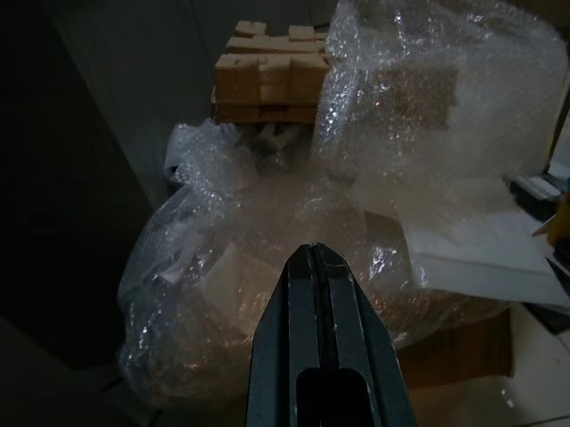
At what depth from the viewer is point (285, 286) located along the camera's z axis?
3.33 inches

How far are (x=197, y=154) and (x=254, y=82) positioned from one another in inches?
5.38

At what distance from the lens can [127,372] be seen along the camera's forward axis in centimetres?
46.9

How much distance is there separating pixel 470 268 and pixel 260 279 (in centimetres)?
26.3

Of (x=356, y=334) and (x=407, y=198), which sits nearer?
(x=356, y=334)

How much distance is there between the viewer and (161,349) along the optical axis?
0.457 m

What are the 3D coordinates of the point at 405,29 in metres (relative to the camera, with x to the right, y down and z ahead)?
(0.157, -0.240, 0.457)

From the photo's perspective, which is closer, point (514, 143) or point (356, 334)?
point (356, 334)

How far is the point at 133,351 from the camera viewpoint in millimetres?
476

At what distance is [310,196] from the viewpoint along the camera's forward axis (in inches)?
19.20

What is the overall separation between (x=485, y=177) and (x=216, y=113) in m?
0.387

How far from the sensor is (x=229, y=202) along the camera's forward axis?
1.649 feet

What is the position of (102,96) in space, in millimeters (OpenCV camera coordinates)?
(-250, -160, 485)

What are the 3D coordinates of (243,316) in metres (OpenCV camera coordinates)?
(-0.052, 0.131, 0.451)

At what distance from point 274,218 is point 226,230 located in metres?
0.069

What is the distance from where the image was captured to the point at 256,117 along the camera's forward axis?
19.08 inches

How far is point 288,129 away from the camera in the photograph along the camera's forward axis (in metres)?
0.497

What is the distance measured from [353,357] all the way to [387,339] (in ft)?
0.033

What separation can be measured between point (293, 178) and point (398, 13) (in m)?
0.258

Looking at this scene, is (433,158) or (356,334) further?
(433,158)

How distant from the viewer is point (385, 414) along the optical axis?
61mm
